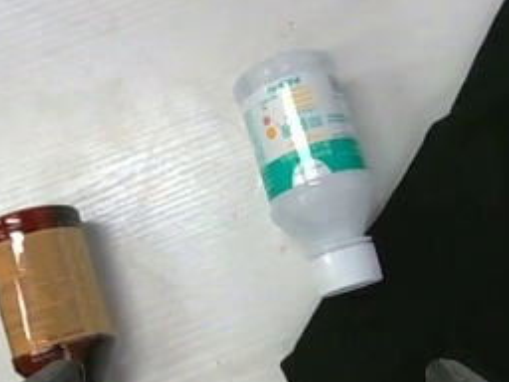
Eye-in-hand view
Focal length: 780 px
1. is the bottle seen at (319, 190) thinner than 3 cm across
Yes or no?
No
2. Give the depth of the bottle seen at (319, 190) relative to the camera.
Roughly 314 mm from the viewpoint.
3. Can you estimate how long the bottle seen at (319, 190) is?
Somewhere around 100 mm.
